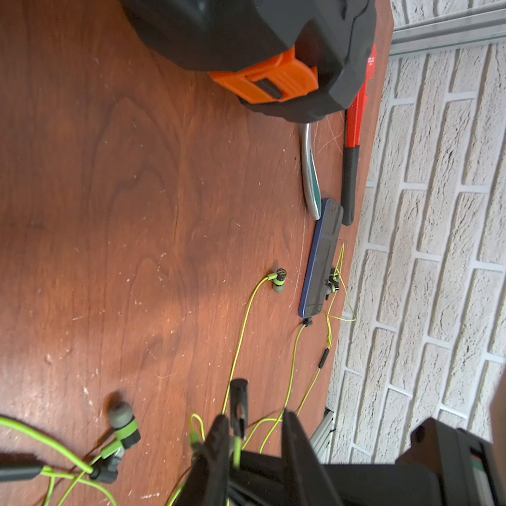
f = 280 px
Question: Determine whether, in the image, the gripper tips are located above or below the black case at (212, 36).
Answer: below

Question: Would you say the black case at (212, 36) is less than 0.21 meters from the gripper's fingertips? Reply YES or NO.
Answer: YES

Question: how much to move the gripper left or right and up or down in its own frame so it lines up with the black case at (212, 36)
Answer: left: 0.017 meters and up: 0.110 meters

